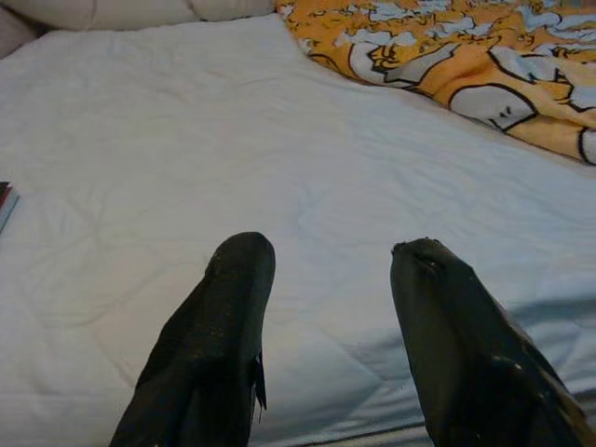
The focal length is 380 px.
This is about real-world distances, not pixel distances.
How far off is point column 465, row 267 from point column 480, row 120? The distance of point column 480, row 120 from point column 465, row 267 is about 56.6cm.
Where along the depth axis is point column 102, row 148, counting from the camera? In camera coordinates, point column 102, row 148 has a depth of 56.0cm.
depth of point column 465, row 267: In camera coordinates, point column 465, row 267 has a depth of 8.0cm.
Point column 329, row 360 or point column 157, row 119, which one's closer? Of point column 157, row 119 and point column 329, row 360, nearest the camera position is point column 329, row 360.
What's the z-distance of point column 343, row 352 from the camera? In camera coordinates, point column 343, row 352 has a depth of 31.5cm.
